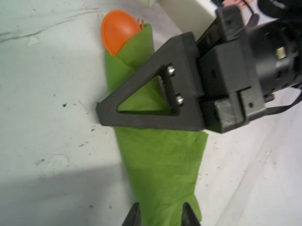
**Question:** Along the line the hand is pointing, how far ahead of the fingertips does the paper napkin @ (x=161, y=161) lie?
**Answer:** Along where the gripper points, the separation between its tips and the paper napkin @ (x=161, y=161) is 2.0 in.

